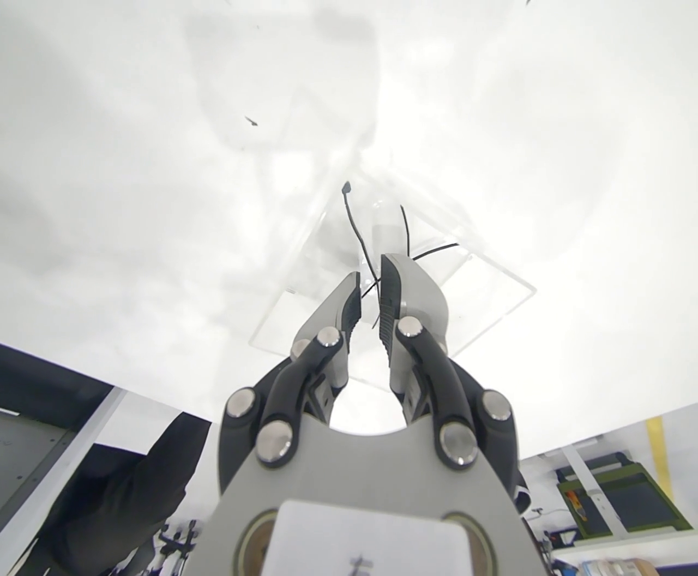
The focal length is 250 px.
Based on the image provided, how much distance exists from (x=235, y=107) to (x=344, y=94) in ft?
0.147

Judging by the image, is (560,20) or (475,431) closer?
(475,431)

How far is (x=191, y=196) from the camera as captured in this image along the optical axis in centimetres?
11.8

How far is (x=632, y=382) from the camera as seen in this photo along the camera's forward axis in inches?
8.88

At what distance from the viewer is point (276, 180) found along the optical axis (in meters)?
0.115

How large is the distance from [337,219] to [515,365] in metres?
0.193

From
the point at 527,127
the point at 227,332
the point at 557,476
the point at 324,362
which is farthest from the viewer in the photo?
the point at 557,476

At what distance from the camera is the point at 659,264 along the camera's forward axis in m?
0.151

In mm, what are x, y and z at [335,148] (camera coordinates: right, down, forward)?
(-16, -54, 109)

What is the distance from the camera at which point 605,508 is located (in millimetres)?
1249

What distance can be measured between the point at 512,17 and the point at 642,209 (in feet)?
0.391

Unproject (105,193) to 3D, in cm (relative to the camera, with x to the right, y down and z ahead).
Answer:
(-12.5, -3.6, 11.5)

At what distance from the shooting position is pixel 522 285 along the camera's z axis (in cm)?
15.6

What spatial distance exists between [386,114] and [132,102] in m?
0.101

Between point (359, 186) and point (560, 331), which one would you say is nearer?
point (359, 186)

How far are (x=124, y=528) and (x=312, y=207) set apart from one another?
1.037 metres

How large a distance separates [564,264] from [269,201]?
17.4cm

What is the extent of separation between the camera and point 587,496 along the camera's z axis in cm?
205.1

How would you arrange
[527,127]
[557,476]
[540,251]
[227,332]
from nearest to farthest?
[527,127] → [540,251] → [227,332] → [557,476]

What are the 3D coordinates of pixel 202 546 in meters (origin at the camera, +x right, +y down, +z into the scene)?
(-0.032, 0.053, 0.046)

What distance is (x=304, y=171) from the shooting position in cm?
11.3

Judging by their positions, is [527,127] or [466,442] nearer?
[466,442]

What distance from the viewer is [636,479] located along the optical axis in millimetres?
1878
